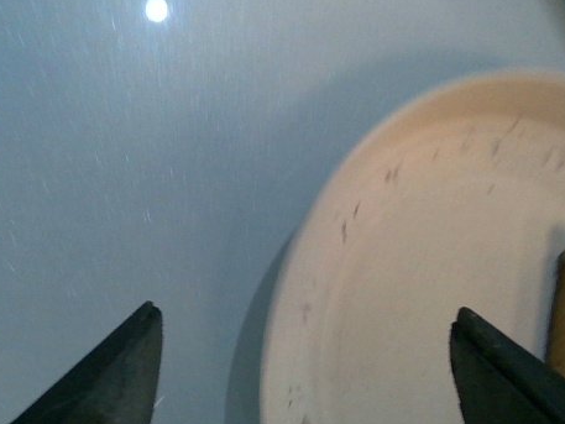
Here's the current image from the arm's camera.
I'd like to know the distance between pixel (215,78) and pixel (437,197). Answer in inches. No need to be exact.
4
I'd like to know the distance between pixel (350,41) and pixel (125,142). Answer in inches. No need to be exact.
4
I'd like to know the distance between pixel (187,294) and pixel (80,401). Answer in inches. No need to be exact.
4
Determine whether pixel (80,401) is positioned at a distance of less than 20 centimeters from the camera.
yes
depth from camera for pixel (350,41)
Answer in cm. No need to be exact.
20
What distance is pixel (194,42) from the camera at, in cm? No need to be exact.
18
